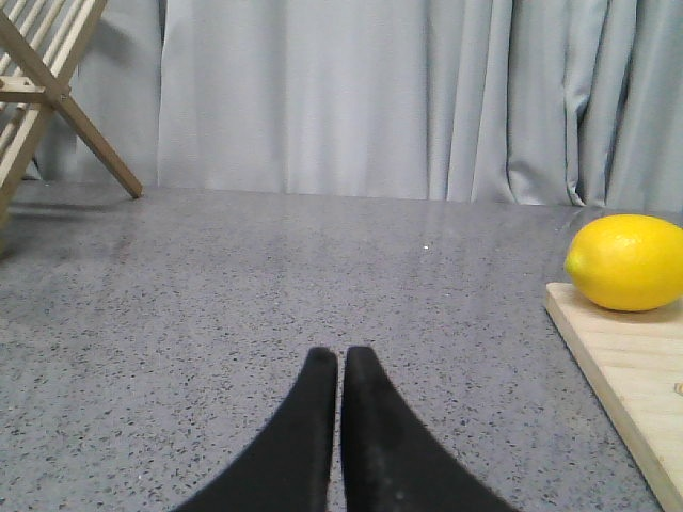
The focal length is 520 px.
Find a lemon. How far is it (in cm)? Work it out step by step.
Pixel: (624, 258)
Edges: (623, 214), (623, 309)
Size in pixels = 309 - 214 = 95 px
Physical size ~ 6.4 cm
Distance = focal length * physical size / size in pixels = 520 * 6.4 / 95 = 35.0 cm
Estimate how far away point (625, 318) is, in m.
0.35
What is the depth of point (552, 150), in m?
0.68
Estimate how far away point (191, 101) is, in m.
0.70
